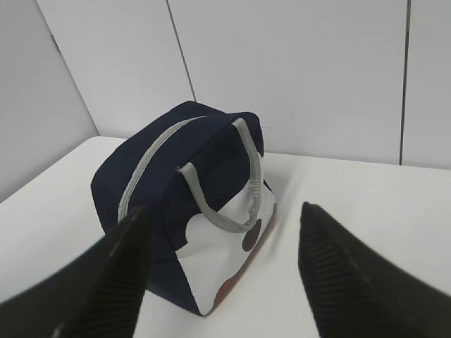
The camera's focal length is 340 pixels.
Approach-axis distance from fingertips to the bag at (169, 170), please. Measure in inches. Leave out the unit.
9.7

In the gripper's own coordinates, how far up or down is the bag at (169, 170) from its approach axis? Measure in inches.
3.9 down

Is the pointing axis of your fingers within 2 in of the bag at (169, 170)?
no

